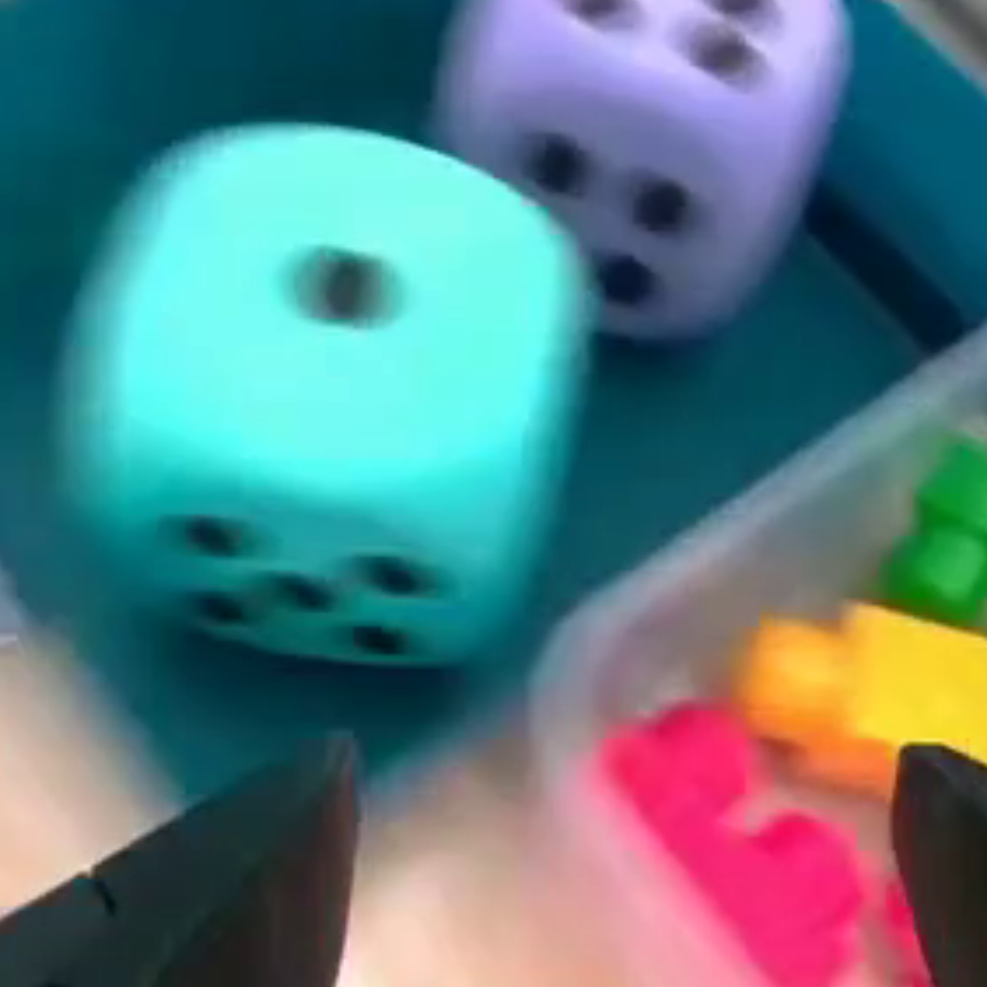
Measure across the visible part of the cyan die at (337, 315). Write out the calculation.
Physical span ≈ 10.1 cm
Edge pixels: (264, 644), (377, 138)
Span in pixels = √((377 − 264)² + (644 − 138)²) = 518 px
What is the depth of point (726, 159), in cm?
24.4
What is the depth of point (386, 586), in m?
0.21
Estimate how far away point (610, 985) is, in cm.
24.0
